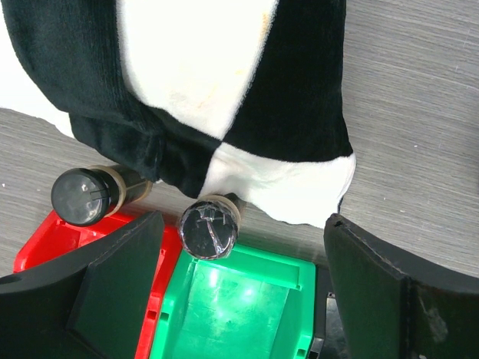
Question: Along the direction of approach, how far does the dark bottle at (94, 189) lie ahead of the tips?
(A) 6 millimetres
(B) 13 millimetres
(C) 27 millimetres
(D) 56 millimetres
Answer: D

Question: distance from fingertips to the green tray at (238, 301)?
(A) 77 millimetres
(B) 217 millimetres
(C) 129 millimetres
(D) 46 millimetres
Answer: B

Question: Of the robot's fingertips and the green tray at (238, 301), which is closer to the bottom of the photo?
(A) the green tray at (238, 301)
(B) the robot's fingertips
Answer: A

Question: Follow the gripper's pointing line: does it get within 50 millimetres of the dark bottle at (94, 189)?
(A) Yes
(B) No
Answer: B

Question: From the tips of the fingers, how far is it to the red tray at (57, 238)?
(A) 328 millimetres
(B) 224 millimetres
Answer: B

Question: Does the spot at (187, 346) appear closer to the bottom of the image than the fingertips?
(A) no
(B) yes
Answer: B

